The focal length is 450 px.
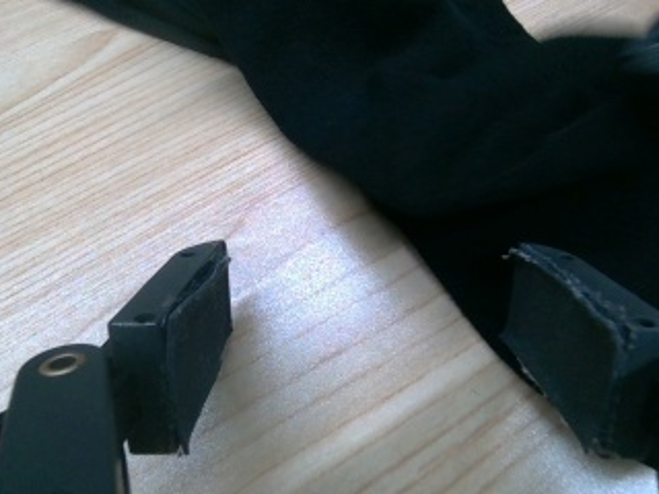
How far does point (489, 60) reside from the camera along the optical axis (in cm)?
13.0

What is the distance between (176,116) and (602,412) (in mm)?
130

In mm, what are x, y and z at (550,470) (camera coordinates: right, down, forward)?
(46, 46, 92)

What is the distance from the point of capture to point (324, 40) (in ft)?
0.415

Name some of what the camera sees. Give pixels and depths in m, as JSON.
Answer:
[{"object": "sock", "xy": [464, 114], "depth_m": 0.113}]

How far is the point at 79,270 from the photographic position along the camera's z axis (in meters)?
0.114

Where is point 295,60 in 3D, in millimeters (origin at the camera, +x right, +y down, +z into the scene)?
(-10, -53, 127)

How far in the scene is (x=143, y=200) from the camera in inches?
4.85

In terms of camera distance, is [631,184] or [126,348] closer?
[126,348]

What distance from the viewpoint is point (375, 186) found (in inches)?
4.36

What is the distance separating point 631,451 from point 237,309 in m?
0.081

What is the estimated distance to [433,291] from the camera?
109mm

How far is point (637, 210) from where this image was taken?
10.6cm

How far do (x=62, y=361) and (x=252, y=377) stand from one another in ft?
0.155

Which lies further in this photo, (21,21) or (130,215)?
(21,21)

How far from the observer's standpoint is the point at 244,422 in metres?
0.097

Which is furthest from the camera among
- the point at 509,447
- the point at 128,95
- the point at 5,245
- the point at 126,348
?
the point at 128,95
